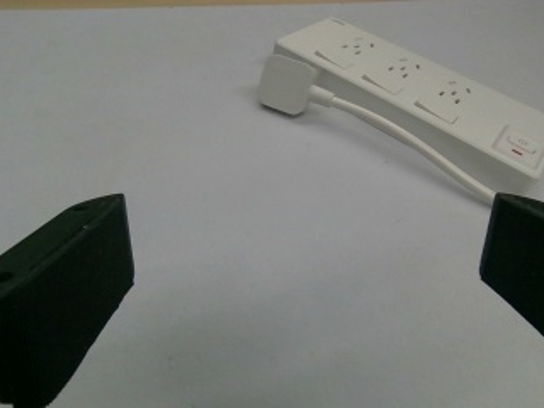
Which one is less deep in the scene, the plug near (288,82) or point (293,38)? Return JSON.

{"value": "plug near (288,82)"}

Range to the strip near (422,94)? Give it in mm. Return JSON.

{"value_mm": 267}

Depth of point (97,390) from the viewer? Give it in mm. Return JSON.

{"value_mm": 142}

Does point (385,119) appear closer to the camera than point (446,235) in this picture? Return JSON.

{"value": false}

